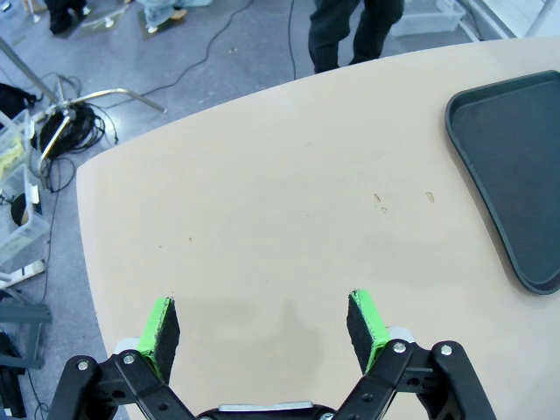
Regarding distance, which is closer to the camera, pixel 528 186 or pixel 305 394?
pixel 305 394

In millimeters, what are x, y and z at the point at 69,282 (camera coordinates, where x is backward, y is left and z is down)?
(-1156, 921, 298)

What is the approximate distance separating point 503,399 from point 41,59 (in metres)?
2.80

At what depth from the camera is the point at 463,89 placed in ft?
1.11

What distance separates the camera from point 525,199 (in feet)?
0.95

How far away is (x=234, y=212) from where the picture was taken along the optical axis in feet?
1.03

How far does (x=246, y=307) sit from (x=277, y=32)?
5.281ft

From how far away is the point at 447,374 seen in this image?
3.04 inches

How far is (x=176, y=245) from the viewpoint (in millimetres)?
307

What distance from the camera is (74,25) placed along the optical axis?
172.4 cm

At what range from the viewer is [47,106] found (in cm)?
149.0

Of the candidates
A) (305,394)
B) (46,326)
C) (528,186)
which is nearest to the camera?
(305,394)

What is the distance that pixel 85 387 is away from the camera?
73mm

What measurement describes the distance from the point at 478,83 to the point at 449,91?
0.186 ft

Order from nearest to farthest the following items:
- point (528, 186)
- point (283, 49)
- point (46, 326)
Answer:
point (528, 186)
point (46, 326)
point (283, 49)

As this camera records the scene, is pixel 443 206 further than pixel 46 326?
No

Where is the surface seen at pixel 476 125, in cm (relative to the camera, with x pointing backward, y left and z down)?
(-32.0, -23.5, -10.6)

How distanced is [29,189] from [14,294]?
20.38 inches

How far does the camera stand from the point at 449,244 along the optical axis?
0.946 feet

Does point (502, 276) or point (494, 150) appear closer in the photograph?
point (502, 276)

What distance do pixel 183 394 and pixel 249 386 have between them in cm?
6.8

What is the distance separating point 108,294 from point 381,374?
0.989 feet

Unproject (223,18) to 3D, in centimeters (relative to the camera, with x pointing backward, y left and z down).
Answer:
(-157.0, 32.5, -112.3)
